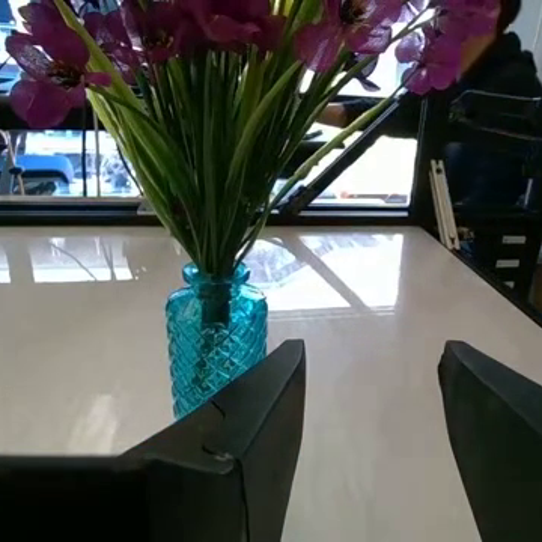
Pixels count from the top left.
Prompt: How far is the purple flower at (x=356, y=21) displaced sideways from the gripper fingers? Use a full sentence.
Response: The side-to-side move that centers the gripper on the purple flower at (x=356, y=21) is 0.2 cm left.

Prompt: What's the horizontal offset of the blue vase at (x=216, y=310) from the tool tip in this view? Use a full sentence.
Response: The left/right gap between the gripper fingers and the blue vase at (x=216, y=310) measures 7.1 cm left.

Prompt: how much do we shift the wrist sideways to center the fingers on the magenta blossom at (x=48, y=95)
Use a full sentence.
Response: The arm's lateral step to align the jaws with the magenta blossom at (x=48, y=95) is 11.1 cm left.

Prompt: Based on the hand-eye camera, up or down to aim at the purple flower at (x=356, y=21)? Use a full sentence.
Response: Per the wrist feed, pointing the jaws at the purple flower at (x=356, y=21) needs a move up.

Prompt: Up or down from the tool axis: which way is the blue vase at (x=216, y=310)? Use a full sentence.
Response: In the gripper's frame, the vertical direction toward the blue vase at (x=216, y=310) is down.

